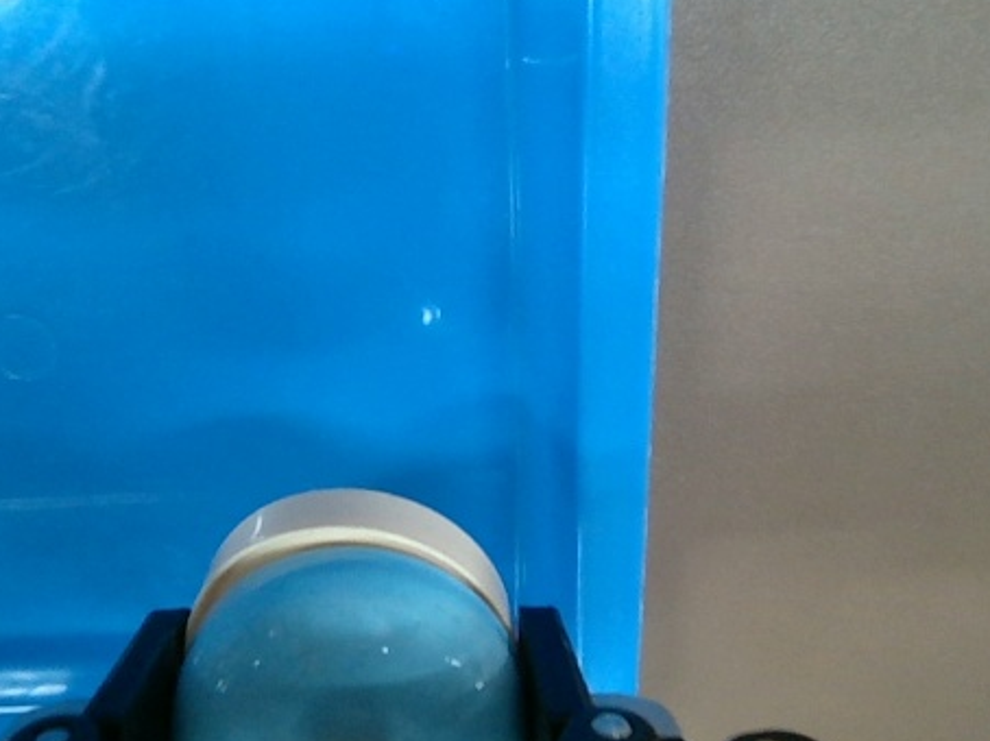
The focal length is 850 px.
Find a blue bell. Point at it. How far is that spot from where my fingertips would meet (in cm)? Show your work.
Where the fingertips would meet: pixel (352, 643), depth: about 16.4 cm
Blue bell: pixel (349, 672), depth: about 12.5 cm
Ahead = object depth - fingertip depth = 12.5 - 16.4 = -3.9 cm
Right of the fingertips: about 0.2 cm
Down from the fingertips: about -1.0 cm
Straight-line distance = sqrt(ahead^2 + right^2 + down^2) = sqrt((-3.9)^2 + 0.2^2 + (-1.0)^2) = 4.0 cm
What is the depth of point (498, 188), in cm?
17.7
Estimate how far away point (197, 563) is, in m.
0.213
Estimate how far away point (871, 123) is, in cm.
17.5
